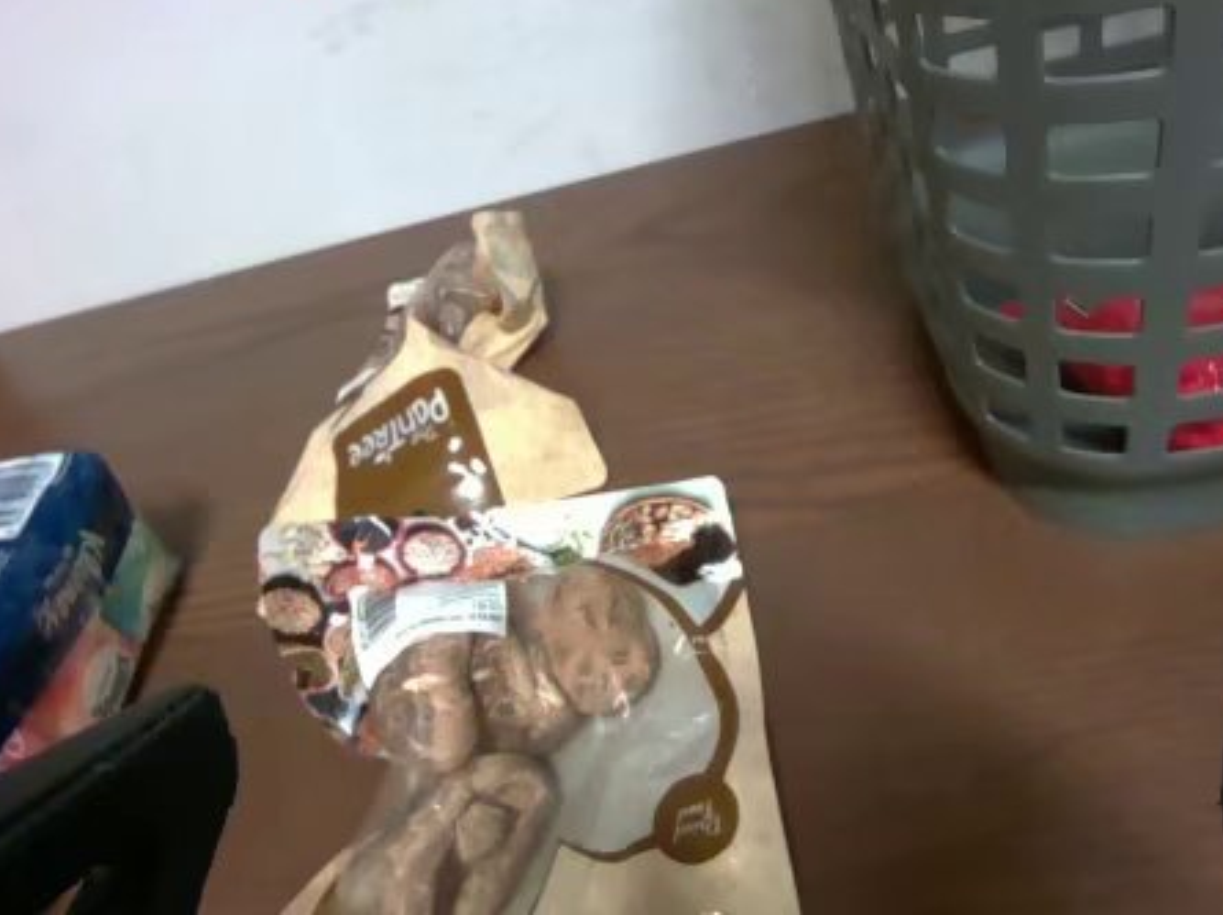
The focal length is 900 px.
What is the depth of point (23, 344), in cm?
65.1
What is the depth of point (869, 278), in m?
0.439
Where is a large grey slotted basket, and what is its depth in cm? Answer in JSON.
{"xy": [1183, 108], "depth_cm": 17.2}
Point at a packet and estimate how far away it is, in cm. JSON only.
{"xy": [534, 669], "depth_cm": 25.8}
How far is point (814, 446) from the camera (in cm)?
35.7
